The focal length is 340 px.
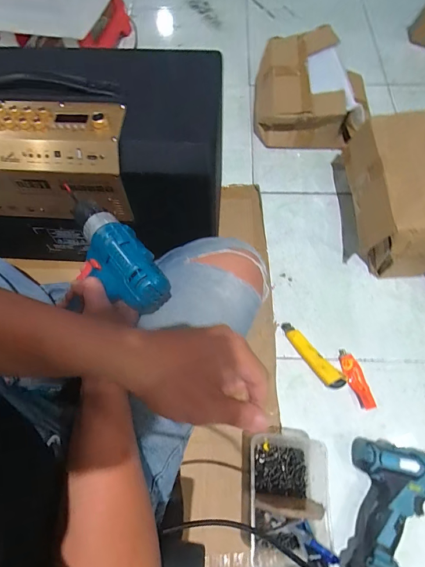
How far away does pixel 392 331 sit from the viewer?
688mm

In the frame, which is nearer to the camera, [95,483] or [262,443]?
[95,483]

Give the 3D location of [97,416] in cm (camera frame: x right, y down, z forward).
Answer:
(-11.5, 13.2, 34.0)

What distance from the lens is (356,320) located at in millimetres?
697

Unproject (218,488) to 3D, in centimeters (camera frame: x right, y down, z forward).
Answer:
(1.1, 34.3, 57.1)

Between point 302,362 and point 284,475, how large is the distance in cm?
20.4

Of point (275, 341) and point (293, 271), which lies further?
point (293, 271)

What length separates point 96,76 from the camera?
0.54 metres

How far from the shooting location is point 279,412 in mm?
625

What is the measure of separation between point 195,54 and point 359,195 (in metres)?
0.42

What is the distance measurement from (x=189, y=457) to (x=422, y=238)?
0.57 meters

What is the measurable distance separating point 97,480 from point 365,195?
2.228 feet

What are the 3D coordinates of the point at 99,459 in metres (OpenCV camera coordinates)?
(-0.106, 0.164, 0.318)

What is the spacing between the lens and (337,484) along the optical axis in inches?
22.54

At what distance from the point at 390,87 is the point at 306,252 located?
0.70 metres

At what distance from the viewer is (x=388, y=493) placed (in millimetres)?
536

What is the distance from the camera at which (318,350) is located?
67.5cm

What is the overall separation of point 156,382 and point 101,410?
0.14 m

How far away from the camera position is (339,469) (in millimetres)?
587

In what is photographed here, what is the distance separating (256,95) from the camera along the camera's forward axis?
0.96 m

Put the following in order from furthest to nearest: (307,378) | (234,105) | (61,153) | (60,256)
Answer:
(234,105), (60,256), (307,378), (61,153)

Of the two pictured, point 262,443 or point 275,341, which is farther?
point 275,341

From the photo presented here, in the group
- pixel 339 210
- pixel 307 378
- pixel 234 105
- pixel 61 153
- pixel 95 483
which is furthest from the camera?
pixel 234 105
